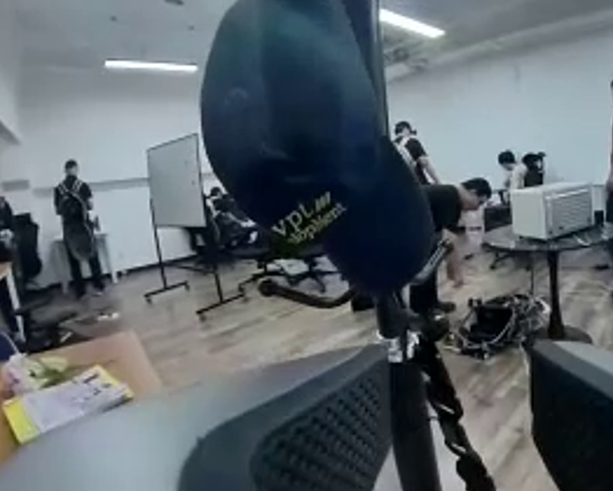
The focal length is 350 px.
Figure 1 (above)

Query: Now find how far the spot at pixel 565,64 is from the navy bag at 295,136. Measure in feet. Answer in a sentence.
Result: The distance from the navy bag at 295,136 to the spot at pixel 565,64 is 15.7 feet.
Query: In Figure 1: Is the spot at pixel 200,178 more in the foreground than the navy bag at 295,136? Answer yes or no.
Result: No
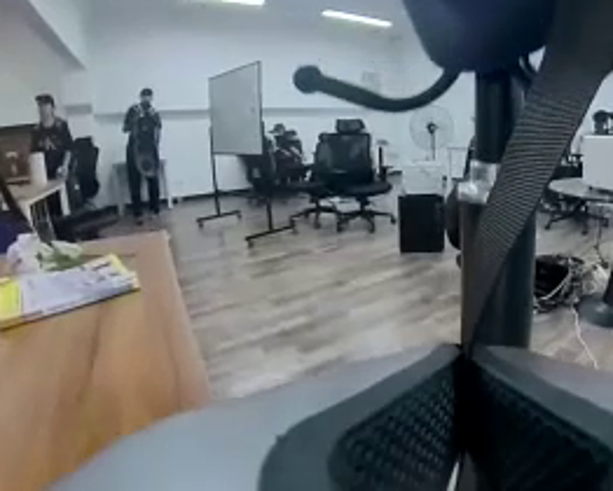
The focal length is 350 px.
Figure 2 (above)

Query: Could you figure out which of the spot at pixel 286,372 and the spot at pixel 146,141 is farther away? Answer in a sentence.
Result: Measured from the camera, the farther of the spot at pixel 286,372 and the spot at pixel 146,141 is the spot at pixel 146,141.
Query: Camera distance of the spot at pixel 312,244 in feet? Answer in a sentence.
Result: The range from the camera to the spot at pixel 312,244 is 11.6 feet.
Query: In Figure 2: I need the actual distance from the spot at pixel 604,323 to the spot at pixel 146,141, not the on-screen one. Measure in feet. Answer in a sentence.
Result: The spot at pixel 146,141 lies at a distance from the spot at pixel 604,323 of about 18.3 feet.
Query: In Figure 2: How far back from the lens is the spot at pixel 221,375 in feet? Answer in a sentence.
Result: From where the picture was taken, the spot at pixel 221,375 is about 5.8 feet away.
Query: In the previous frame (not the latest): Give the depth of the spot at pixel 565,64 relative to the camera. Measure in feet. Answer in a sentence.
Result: The camera's distance to the spot at pixel 565,64 comes out to 10.4 feet.
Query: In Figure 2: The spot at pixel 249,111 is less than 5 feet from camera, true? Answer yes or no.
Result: No
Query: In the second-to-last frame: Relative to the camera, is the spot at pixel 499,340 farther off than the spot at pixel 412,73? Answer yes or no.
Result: No
